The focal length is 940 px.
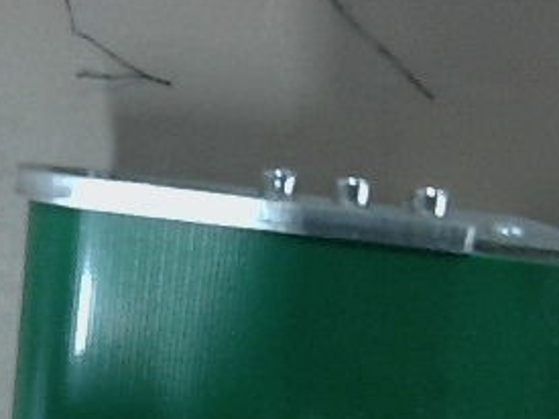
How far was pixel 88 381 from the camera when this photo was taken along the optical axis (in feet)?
0.57

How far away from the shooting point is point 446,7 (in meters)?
0.24

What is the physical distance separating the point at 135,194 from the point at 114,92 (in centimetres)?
7.4

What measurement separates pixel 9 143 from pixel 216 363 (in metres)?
0.09

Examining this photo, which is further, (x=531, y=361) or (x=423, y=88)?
(x=423, y=88)

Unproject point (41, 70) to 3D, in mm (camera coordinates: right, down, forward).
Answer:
(-58, -34, 235)

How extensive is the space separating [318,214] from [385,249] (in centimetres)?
1.5

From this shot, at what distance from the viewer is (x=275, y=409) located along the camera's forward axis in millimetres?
176

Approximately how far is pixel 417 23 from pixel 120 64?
0.07 m

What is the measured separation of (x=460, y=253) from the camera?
0.18 meters

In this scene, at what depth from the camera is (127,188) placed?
16.9 centimetres

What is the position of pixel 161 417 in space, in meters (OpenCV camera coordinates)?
(-0.022, 0.039, 0.175)

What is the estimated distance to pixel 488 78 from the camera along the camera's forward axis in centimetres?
24.5

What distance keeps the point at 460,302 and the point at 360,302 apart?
1.9cm

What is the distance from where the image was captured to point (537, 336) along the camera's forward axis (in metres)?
0.18

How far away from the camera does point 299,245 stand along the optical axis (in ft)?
0.57

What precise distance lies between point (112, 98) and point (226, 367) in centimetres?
9.0

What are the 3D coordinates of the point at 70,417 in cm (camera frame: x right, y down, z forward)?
(-3.9, 3.9, 17.3)

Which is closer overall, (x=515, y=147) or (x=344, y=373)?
(x=344, y=373)

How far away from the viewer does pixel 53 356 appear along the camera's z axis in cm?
17.3

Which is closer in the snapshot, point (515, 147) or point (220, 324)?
point (220, 324)
